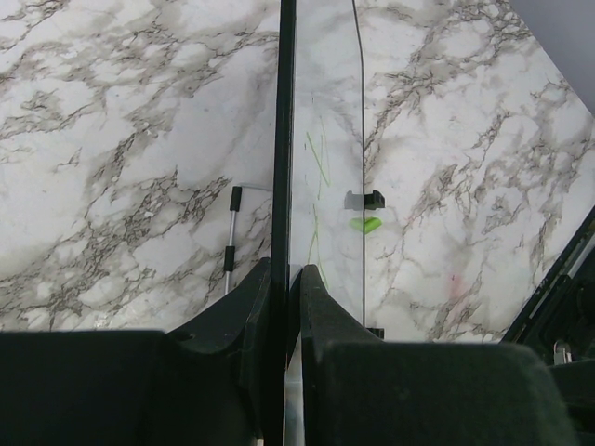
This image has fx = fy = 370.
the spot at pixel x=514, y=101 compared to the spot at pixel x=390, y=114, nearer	The spot at pixel x=390, y=114.
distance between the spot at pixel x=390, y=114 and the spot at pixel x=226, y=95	213 mm.
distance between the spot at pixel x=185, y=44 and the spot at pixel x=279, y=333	393 mm.
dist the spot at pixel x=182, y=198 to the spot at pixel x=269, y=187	93 mm.
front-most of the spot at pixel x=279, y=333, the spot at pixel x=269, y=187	The spot at pixel x=279, y=333.
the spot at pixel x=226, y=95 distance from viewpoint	407 mm.
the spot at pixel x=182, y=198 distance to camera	374 mm.
